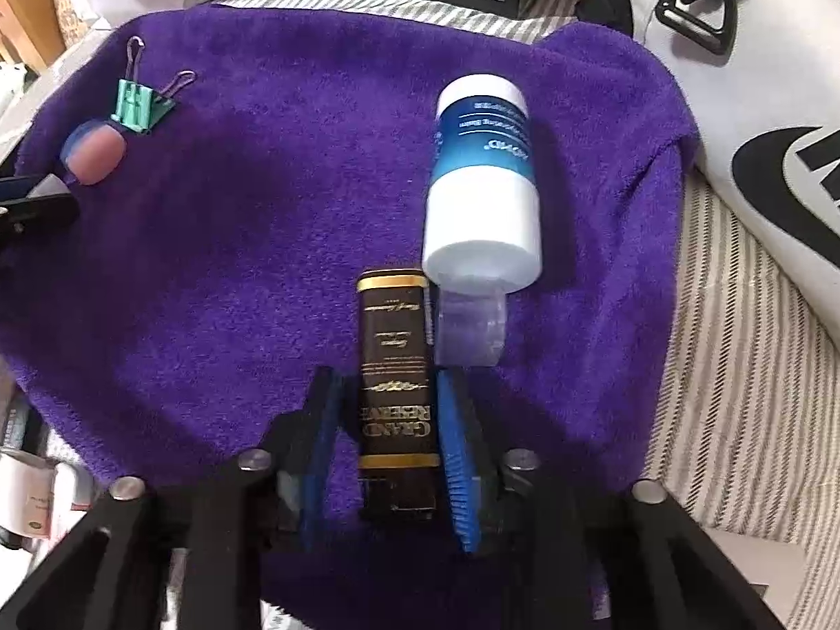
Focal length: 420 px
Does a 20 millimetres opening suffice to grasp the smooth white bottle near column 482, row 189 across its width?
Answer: no
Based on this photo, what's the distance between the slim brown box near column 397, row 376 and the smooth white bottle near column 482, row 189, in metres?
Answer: That's roughly 0.059 metres.
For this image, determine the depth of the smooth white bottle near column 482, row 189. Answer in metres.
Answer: 0.119 metres.
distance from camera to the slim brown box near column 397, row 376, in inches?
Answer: The depth is 4.8 inches.
